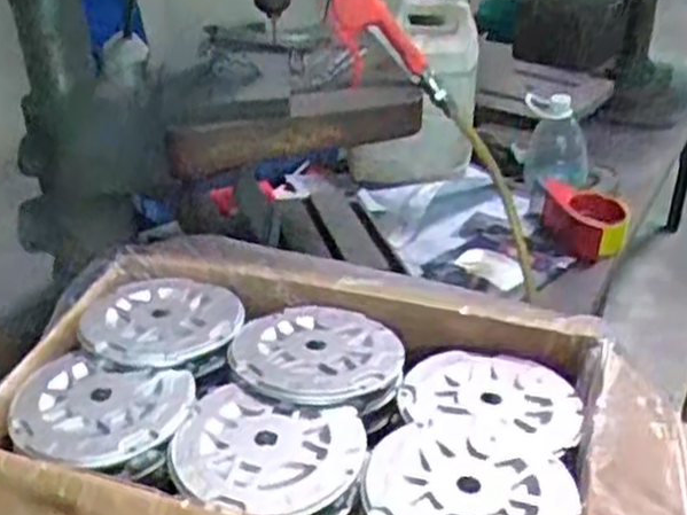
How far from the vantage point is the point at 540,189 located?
1.202 metres

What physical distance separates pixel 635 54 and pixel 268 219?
938 mm

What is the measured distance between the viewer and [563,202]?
1178 mm

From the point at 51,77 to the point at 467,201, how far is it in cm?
59.0

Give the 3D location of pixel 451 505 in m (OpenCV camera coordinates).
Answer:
(0.069, 0.160, 0.578)

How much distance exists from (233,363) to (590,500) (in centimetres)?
27.8

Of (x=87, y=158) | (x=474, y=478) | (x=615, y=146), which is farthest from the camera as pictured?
(x=615, y=146)

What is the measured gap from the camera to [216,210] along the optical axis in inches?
43.58

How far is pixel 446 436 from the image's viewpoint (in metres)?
0.628

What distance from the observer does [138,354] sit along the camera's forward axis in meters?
0.695

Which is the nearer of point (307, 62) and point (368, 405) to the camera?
point (368, 405)

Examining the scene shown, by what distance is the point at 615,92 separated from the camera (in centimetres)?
163.0

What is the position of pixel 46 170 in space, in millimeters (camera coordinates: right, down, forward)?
(-331, -97, 963)

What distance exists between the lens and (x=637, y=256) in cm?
220.9

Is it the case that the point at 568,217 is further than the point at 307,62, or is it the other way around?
the point at 568,217

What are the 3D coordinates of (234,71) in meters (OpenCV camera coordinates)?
(-0.108, -0.184, 0.865)

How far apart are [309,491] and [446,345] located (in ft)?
0.626

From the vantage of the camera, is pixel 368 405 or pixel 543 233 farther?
pixel 543 233

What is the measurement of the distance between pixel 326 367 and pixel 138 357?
0.150m

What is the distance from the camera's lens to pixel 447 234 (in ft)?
3.935

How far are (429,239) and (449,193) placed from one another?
0.253 feet

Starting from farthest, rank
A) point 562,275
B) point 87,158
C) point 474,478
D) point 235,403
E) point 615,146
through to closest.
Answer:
1. point 615,146
2. point 562,275
3. point 87,158
4. point 235,403
5. point 474,478

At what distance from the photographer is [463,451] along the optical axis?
0.614m
